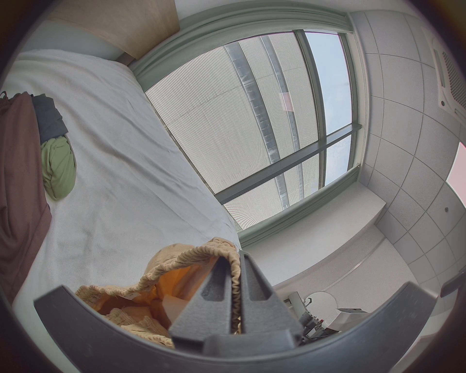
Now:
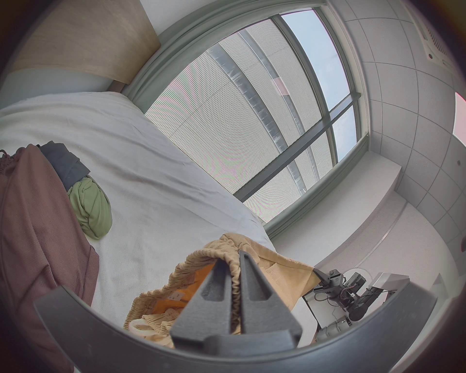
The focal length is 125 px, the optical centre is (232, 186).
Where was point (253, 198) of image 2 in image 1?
[233, 203]
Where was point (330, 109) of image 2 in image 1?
[328, 134]
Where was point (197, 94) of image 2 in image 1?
[201, 86]
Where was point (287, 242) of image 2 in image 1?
[258, 254]
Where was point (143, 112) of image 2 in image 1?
[143, 90]
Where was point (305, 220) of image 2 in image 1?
[280, 235]
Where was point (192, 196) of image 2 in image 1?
[167, 185]
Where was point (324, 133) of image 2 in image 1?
[317, 155]
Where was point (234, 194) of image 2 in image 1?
[215, 195]
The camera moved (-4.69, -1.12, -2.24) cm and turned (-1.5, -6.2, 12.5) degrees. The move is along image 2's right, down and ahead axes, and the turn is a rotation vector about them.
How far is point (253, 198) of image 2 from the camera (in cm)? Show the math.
Same point in image 1: (233, 203)
Lens distortion: small
With the camera's turn undone = (233, 203) rotated by (1.5, 6.2, -12.5) degrees = (250, 198)
Disparity in x = 250 - 253 = -3 px, too small to triangulate
Depth ≈ 159.8 cm
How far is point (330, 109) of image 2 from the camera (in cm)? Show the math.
Same point in image 1: (328, 134)
Lens distortion: too large to triangulate
Depth ≈ 133.1 cm
